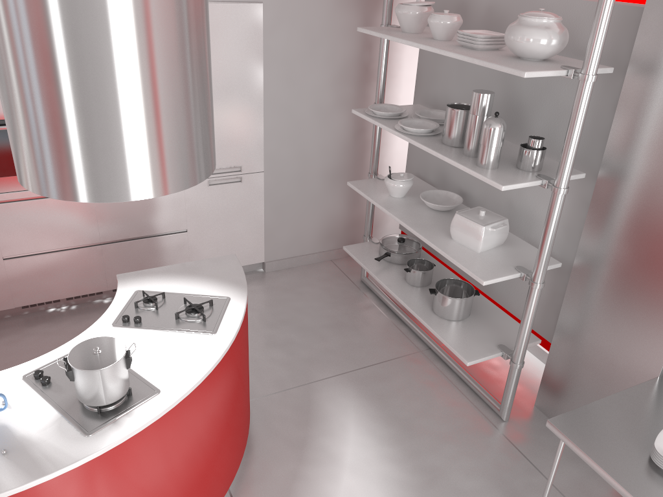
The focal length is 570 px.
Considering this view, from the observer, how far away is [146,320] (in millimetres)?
2499

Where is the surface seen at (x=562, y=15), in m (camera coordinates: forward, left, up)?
(2.88, -1.16, 1.17)

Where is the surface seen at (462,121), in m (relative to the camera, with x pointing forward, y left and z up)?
(3.07, -0.70, 0.68)

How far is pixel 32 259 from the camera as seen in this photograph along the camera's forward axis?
3.82 metres

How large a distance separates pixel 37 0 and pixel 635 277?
8.51ft

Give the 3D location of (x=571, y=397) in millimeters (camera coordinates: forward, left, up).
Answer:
(3155, -1318, -820)

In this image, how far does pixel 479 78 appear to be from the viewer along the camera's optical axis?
3.49 metres

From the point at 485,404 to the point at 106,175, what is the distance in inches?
103

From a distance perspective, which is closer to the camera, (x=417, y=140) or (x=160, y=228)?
(x=417, y=140)

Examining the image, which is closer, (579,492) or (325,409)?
(579,492)

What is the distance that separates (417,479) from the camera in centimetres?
290

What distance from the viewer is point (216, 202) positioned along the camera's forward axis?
423 cm

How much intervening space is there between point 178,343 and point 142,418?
0.43 metres

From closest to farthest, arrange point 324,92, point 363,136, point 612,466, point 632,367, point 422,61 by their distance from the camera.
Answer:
point 612,466 < point 632,367 < point 422,61 < point 324,92 < point 363,136

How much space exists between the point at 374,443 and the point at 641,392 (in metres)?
1.34

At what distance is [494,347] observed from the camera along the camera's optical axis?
3239mm

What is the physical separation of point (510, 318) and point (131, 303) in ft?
7.23

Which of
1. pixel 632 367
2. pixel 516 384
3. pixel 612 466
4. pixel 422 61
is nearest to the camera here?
pixel 612 466

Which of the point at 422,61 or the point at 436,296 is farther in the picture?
the point at 422,61

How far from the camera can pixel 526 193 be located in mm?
3296

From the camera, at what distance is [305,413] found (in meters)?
3.28

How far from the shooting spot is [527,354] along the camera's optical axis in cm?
387

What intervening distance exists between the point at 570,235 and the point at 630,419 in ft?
3.38
